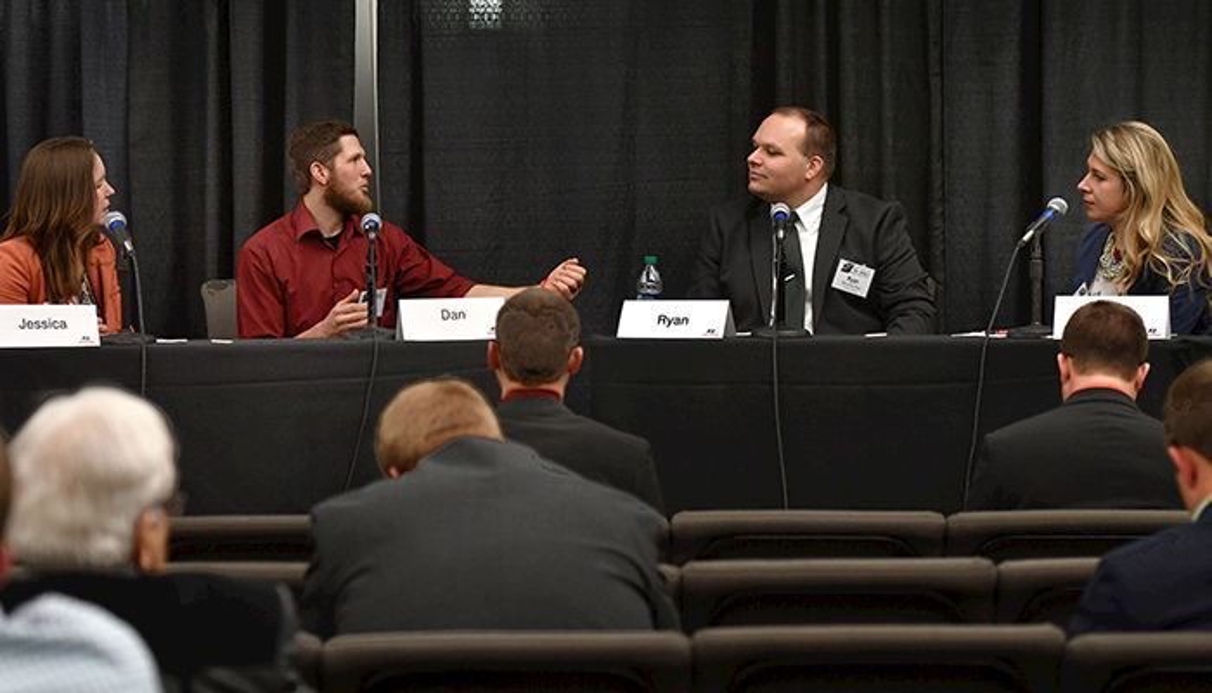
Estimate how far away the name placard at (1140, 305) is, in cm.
783.2
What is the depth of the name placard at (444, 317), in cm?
799.2
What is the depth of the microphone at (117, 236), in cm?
767.3
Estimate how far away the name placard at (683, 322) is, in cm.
807.7
